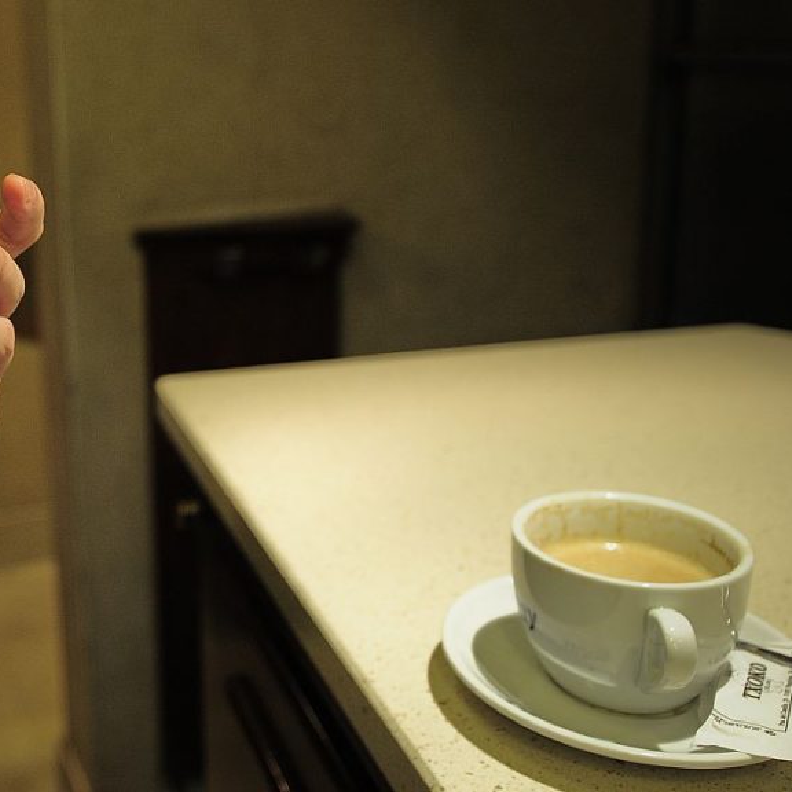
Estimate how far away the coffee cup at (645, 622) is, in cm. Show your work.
Endpoints: (512, 583), (751, 583)
True size ≈ 11.9 cm
Size in the image = 751 - 512 = 239 px
Focal length ≈ 1150 px
Distance = focal length * true size / size in the image = 1150 * 11.9 / 239 = 57.3 cm
